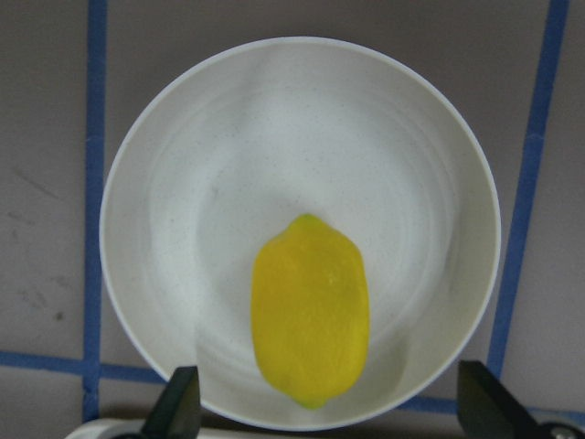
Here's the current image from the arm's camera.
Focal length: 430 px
Query: Estimate how far the lemon sits to the left or right of the gripper tips.
Result: Left by 0.6 cm
Query: Please say if the bowl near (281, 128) is on the left or right of the tool.
Result: Left
Query: how far ahead of the gripper tips is the bowl along its axis
Result: 7.2 cm
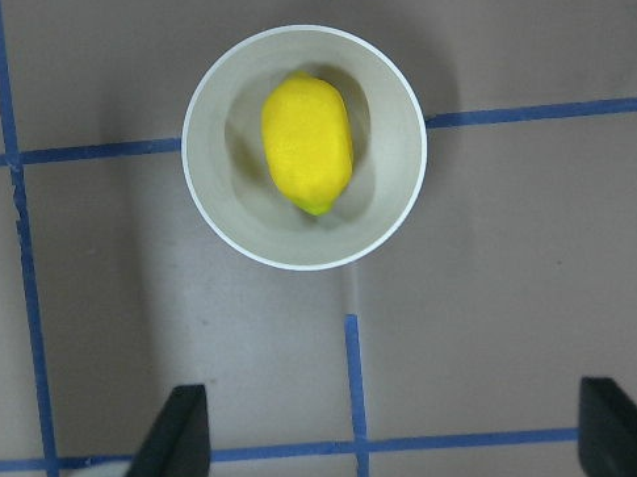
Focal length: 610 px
Query: Estimate how far the lemon sits to the left or right of the gripper tips.
Result: Left by 3.6 cm
Query: how far ahead of the gripper tips is the lemon along its axis
Result: 24.3 cm
